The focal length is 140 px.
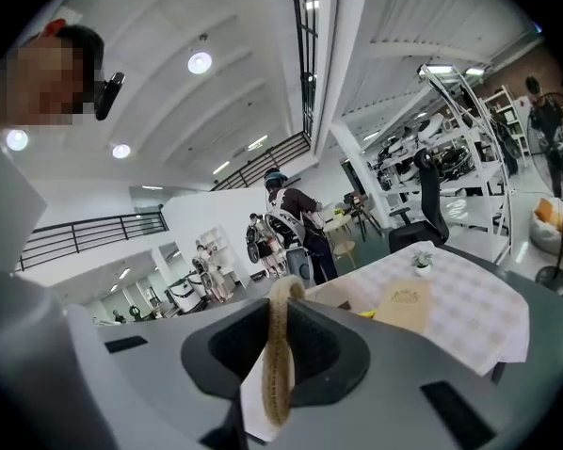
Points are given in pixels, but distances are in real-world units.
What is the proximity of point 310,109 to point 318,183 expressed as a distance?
2834mm

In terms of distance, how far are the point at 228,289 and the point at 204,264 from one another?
3.147ft

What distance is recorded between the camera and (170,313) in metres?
2.730

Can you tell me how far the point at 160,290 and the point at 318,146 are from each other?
35.073 ft

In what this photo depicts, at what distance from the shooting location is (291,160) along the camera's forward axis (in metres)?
4.905

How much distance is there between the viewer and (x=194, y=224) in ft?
13.399

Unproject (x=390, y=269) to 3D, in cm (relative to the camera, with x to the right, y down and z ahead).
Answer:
(51.0, 20.6, 55.8)

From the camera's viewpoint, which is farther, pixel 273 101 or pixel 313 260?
pixel 273 101

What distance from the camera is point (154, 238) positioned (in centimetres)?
372.3

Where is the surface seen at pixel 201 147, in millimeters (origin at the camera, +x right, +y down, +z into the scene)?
(-3786, -3709, 5772)

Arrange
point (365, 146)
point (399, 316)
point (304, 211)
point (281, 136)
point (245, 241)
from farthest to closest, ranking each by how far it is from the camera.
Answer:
point (281, 136) → point (245, 241) → point (365, 146) → point (304, 211) → point (399, 316)

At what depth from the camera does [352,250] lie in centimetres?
205.2

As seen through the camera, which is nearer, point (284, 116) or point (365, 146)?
point (365, 146)

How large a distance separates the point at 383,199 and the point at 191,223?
16.784 feet

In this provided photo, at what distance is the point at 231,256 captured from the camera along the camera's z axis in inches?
152.57

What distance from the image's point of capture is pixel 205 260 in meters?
3.429

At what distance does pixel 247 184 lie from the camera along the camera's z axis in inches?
207.36

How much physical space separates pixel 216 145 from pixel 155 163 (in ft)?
9.699

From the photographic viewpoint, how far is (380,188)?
2.356m

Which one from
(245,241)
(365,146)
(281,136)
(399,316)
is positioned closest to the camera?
(399,316)

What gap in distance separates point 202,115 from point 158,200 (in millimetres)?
5125

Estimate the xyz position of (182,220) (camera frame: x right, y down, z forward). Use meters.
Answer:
(-3.279, -0.160, 4.151)

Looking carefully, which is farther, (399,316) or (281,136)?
(281,136)
